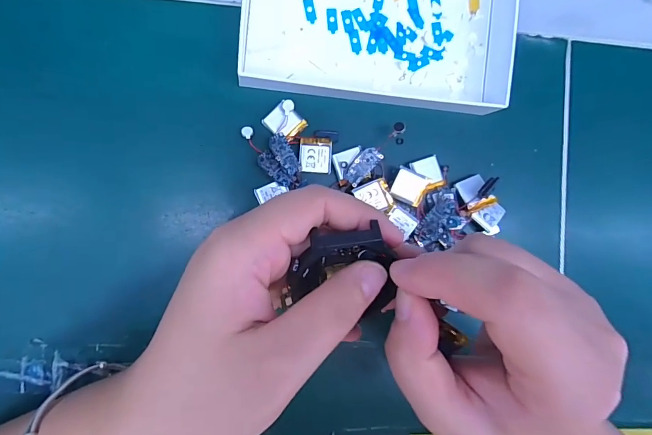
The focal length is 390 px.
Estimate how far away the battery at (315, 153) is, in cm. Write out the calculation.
Opposite edges: (315, 137), (315, 173)
Actual size ≈ 2.4 cm
Size in the image = 173 - 137 = 36 px
Depth = focal length · actual size / size in the image = 390 · 2.4 / 36 = 26.0 cm
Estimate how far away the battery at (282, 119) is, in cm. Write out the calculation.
Opposite edges: (267, 128), (293, 102)
Actual size ≈ 2.4 cm
Size in the image = √((293 - 267)² + (128 - 102)²) = 37 px
Depth = focal length · actual size / size in the image = 390 · 2.4 / 37 = 25.3 cm
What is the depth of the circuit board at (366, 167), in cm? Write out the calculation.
Opposite edges: (377, 149), (348, 184)
Actual size ≈ 3.0 cm
Size in the image = √((377 - 348)² + (184 - 149)²) = 45 px
Depth = focal length · actual size / size in the image = 390 · 3.0 / 45 = 26.0 cm
